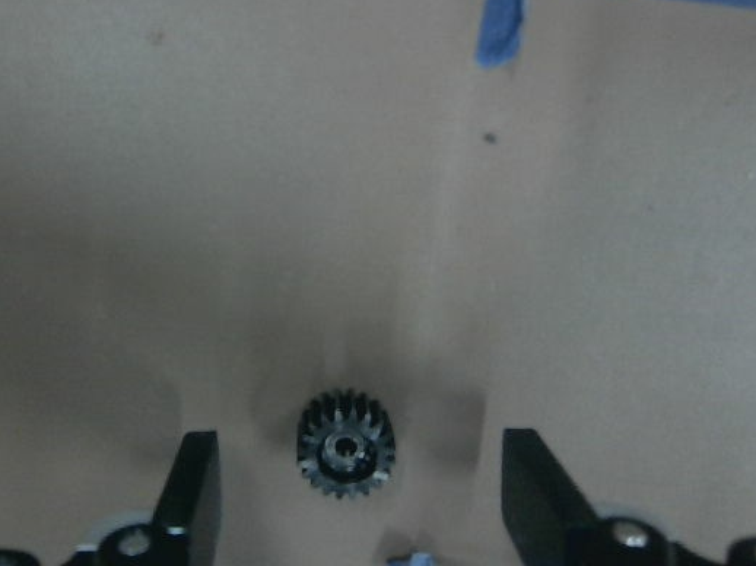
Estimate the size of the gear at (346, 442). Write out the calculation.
Actual span ~ 2.2 cm
Edge pixels: (346, 391), (346, 495)
Span in pixels = 495 - 391 = 104 px
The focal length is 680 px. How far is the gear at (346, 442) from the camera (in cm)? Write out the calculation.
Distance = focal length * actual span / span in pixels = 680 * 2.2 / 104 = 14.4 cm
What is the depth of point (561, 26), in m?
0.140
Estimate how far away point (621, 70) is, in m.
0.141
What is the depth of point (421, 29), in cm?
14.0
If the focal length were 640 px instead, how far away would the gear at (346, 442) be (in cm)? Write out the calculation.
Distance = focal length * actual span / span in pixels = 640 * 2.2 / 104 = 13.5 cm
